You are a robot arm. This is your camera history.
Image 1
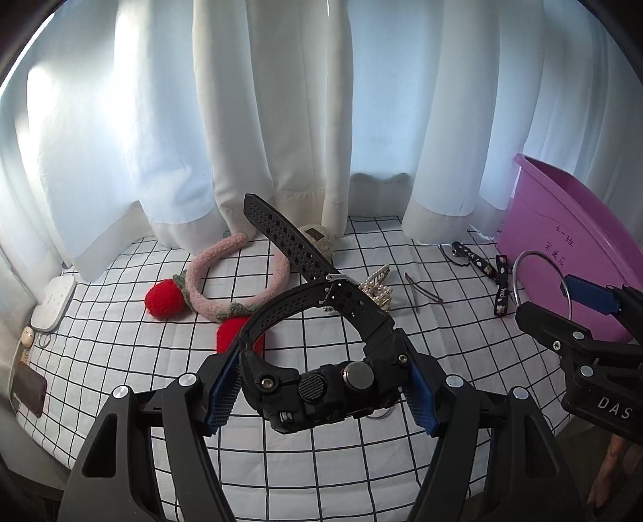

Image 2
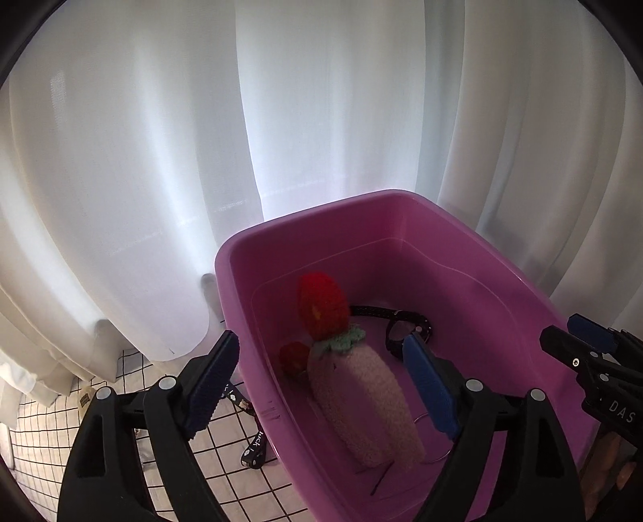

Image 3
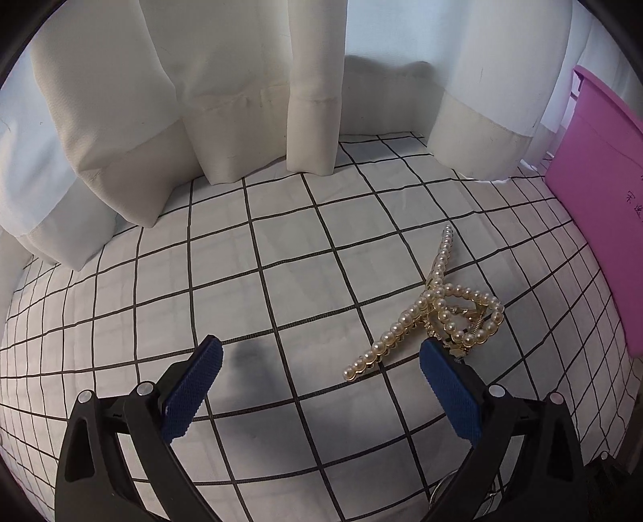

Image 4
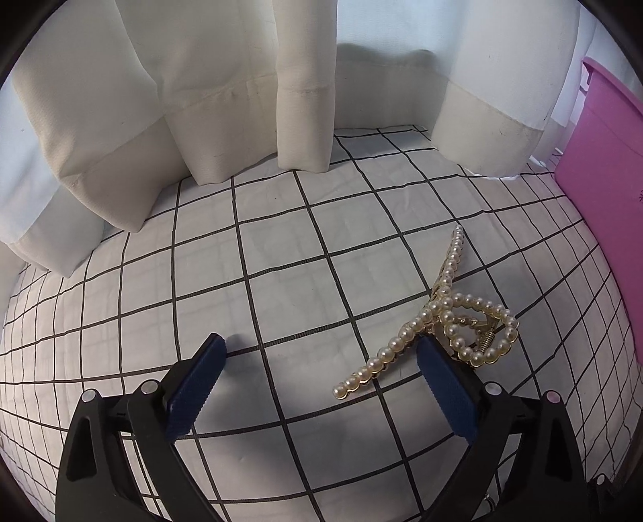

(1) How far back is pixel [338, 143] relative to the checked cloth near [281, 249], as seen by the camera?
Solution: About 53 millimetres
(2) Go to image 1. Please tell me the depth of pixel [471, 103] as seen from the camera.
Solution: About 216 millimetres
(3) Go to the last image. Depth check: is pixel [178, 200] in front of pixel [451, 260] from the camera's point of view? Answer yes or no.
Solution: No
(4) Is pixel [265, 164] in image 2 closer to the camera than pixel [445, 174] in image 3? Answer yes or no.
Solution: No
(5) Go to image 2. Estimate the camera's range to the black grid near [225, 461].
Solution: About 224 millimetres
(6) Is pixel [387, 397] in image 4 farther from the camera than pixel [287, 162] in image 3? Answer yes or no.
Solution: No
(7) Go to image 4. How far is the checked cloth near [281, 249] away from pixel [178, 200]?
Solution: About 102 millimetres
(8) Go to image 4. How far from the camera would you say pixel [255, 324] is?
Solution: About 122 millimetres
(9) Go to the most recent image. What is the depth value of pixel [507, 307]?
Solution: About 122 millimetres
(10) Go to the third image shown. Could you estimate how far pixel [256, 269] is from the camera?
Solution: About 149 millimetres
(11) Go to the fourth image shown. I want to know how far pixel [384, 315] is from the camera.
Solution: About 124 millimetres
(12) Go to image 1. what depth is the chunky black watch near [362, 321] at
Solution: About 114 millimetres
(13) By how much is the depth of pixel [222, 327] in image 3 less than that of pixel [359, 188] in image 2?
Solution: 166 millimetres
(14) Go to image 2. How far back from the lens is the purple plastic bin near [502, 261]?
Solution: About 203 millimetres
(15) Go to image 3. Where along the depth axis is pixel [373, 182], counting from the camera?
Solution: About 190 millimetres
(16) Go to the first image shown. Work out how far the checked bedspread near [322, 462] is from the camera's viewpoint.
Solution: About 181 millimetres
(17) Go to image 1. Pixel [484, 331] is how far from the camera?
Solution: About 277 millimetres
